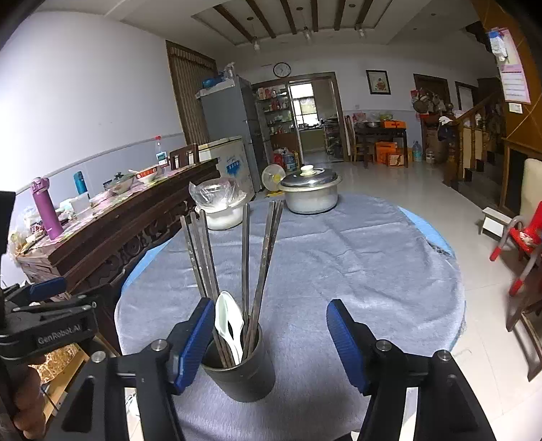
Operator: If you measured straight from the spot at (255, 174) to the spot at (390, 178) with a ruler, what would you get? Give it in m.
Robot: About 2.03 meters
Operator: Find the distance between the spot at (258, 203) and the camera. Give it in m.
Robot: About 0.90 meters
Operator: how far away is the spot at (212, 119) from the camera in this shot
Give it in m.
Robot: About 2.94 meters
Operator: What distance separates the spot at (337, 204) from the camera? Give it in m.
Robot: About 0.74 meters
